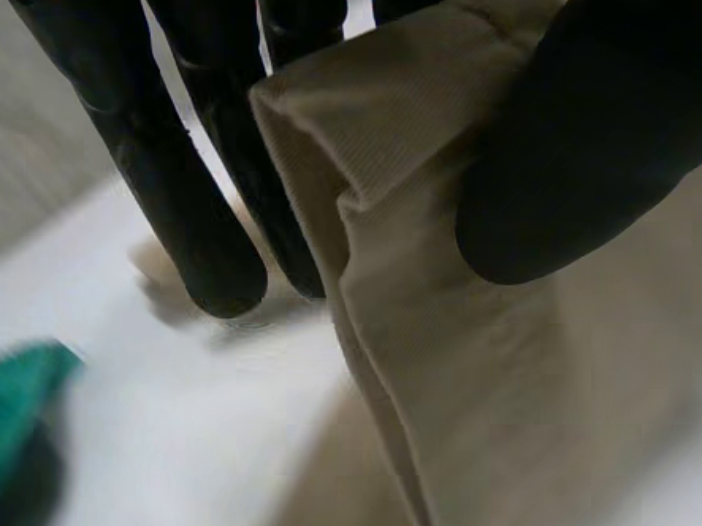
Query: Check which of pixel x=67, y=156 and pixel x=173, y=479 is farther from the camera.
Result: pixel x=67, y=156
Query: dist pixel x=173, y=479 to pixel x=263, y=343, in centimetres? Digits only.
Result: 9.0
Query: Along the viewing direction, how far away is pixel x=11, y=244, in centimetres? Digits only.
Result: 71.1
Query: what's the real distance pixel x=11, y=244 to pixel x=214, y=512
Answer in centimetres. Digits only.
Result: 55.0
Query: Taking depth into account, what's the distance between pixel x=67, y=156 and pixel x=127, y=238, in centimetres? Digits only.
Result: 22.4
Query: Could you check if pixel x=263, y=343 is closer to the camera than 20 cm? Write 1 for yes and 0 for no.
Result: 0
Query: Estimate the distance from the camera to pixel x=59, y=417. Answer in centimetres. Digits only.
Result: 38.9
Query: What distance is pixel x=127, y=238 from the camera at, in centimetres? Digits only.
Result: 57.4
